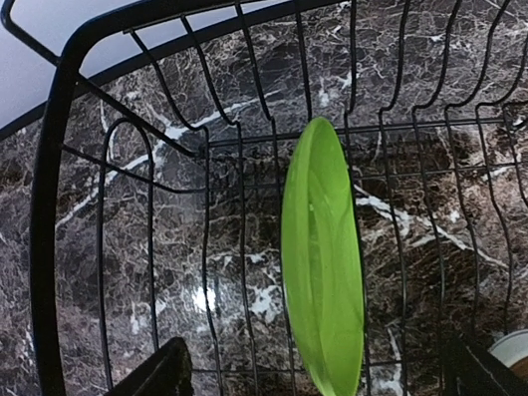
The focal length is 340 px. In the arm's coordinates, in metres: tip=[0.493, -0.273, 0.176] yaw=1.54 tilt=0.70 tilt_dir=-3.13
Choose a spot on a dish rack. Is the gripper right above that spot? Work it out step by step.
Dish rack: at (468, 230)
Going straight down, the gripper lands at: (320, 342)
Error right in the image: about 0.114 m
Error up in the image: about 0.051 m
Image right, in the arm's axes = (cos(yaw), sin(yaw)) = (cos(1.54), sin(1.54)) = (0.031, 1.000)
Image up, in the arm's axes = (-sin(yaw), cos(yaw)) = (-1.000, 0.031)
Move = error right * image right + error up * image up = 0.114 * (0.031, 1.000) + 0.051 * (-1.000, 0.031) = (-0.047, 0.116) m
Target = tip + move = (0.493, -0.273) + (-0.047, 0.116) = (0.446, -0.157) m
Length of the move = sqrt((-0.047)^2 + 0.116^2) = 0.125 m
Lined up (within 0.02 m)? 0.125 >= 0.02, so no
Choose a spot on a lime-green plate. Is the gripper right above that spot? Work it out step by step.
Lime-green plate: at (324, 174)
Going straight down, the gripper lands at: (320, 342)
Error right in the image: about 0.003 m
Error up in the image: about 0.079 m
Image right, in the arm's axes = (cos(yaw), sin(yaw)) = (cos(1.54), sin(1.54)) = (0.031, 1.000)
Image up, in the arm's axes = (-sin(yaw), cos(yaw)) = (-1.000, 0.031)
Move = error right * image right + error up * image up = 0.003 * (0.031, 1.000) + 0.079 * (-1.000, 0.031) = (-0.079, 0.005) m
Target = tip + move = (0.493, -0.273) + (-0.079, 0.005) = (0.414, -0.268) m
Length of the move = sqrt((-0.079)^2 + 0.005^2) = 0.079 m
Lined up (within 0.02 m)? 0.079 >= 0.02, so no
